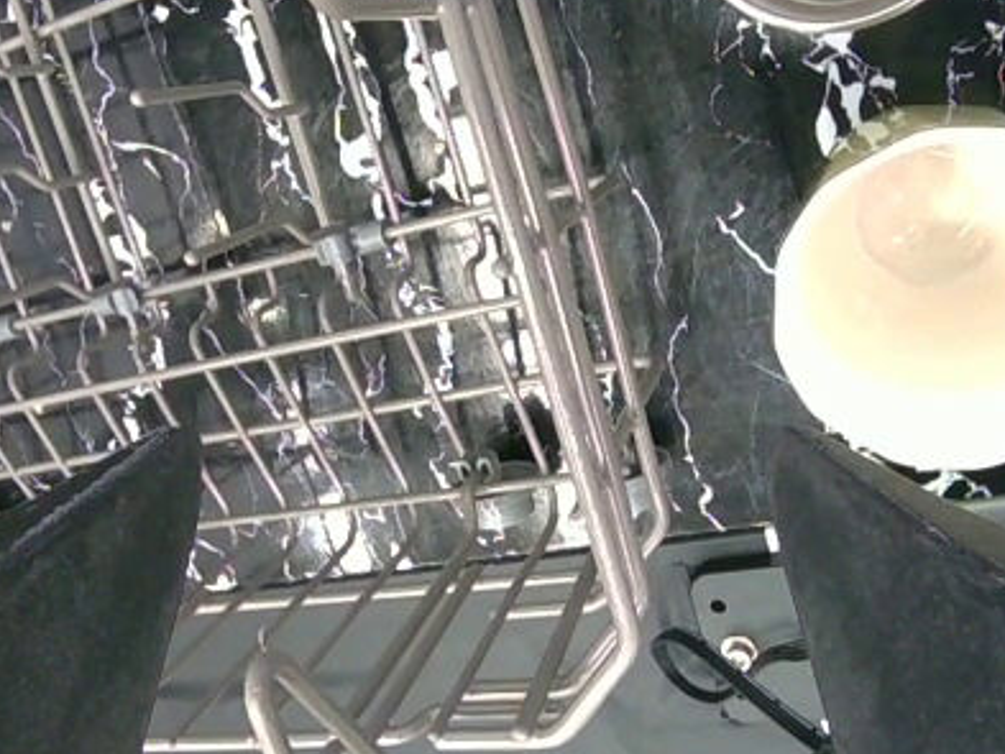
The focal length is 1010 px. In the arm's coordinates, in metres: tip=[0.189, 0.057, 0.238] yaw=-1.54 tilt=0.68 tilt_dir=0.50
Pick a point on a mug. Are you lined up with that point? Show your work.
Mug: pixel (962, 272)
Going straight down, the gripper lands at: (709, 205)
Error right in the picture ≈ 0.084 m
Error up in the picture ≈ -0.017 m
Picture right, in the arm's axes = (cos(yaw), sin(yaw)) = (cos(-1.54), sin(-1.54)) = (0.031, -1.000)
Picture up, in the arm's axes = (-sin(yaw), cos(yaw)) = (1.000, 0.031)
Move = error right × picture right + error up × picture up = 0.084 × (0.031, -1.000) + (-0.017) × (1.000, 0.031) = (-0.014, -0.085) m
Goal = tip + move = (0.189, 0.057) + (-0.014, -0.085) = (0.175, -0.028) m
Distance to move = √((-0.014)² + (-0.085)²) = 0.086 m
Lined up (within 0.02 m)? 0.086 ≥ 0.02, so no
